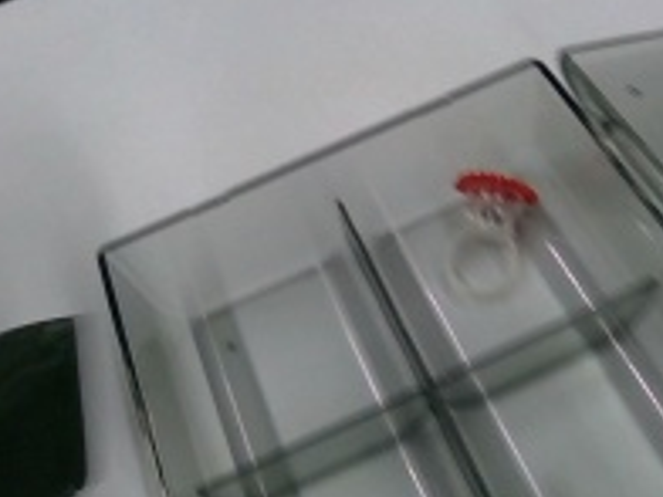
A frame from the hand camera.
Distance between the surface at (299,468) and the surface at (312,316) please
0.045 m
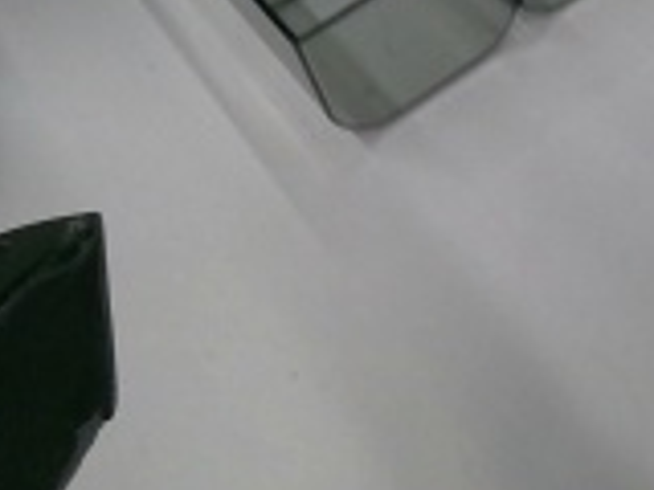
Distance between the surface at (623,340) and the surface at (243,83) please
0.133 m
